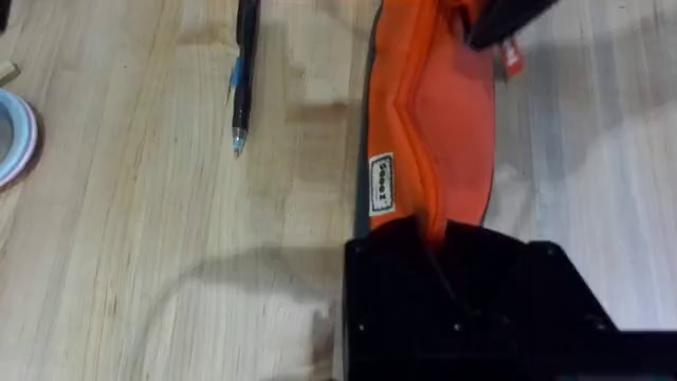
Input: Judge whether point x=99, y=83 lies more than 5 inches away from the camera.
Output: yes
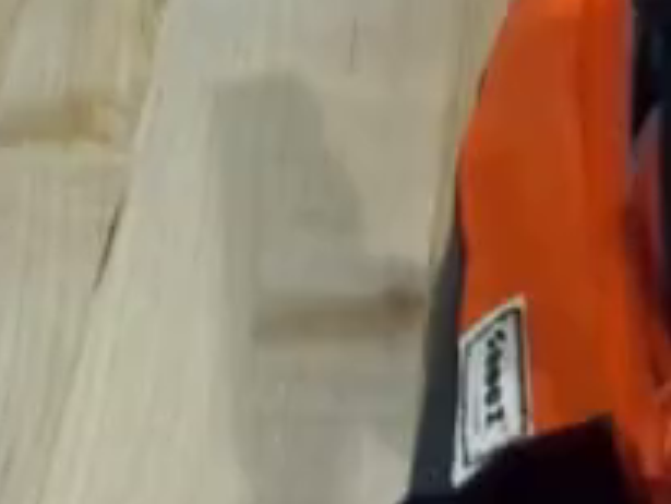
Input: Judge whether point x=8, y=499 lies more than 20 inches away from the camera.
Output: no
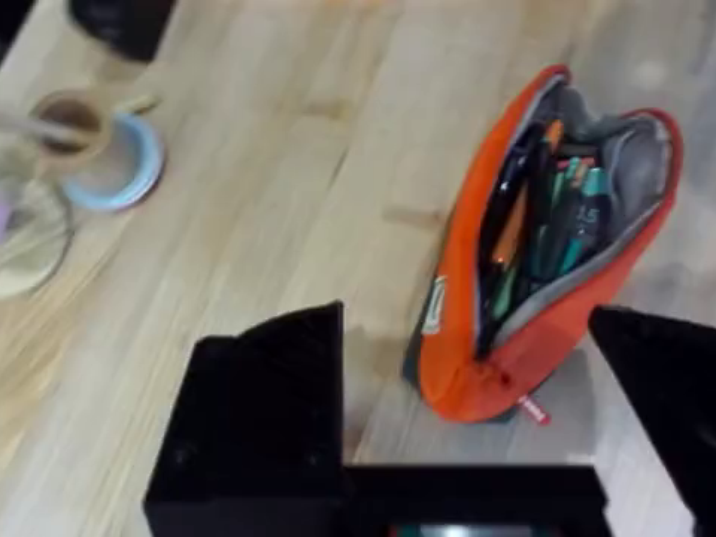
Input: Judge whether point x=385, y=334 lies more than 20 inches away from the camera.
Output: no
